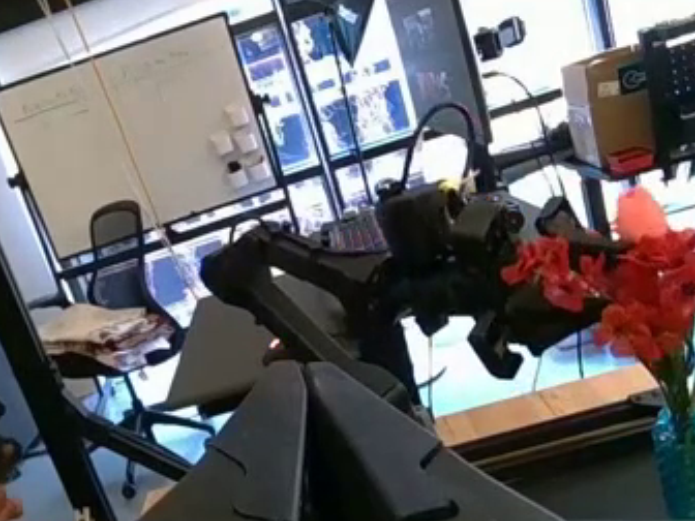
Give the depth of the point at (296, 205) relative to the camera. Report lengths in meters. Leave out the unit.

3.53

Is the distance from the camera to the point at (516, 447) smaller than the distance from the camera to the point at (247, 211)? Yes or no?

Yes.

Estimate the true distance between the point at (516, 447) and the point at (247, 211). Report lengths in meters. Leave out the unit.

2.57

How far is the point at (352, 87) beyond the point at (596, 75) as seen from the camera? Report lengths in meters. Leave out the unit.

1.10

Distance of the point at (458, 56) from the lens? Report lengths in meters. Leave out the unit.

1.16

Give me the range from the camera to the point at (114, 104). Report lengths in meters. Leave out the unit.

3.13

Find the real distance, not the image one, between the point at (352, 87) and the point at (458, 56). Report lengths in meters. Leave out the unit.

2.38

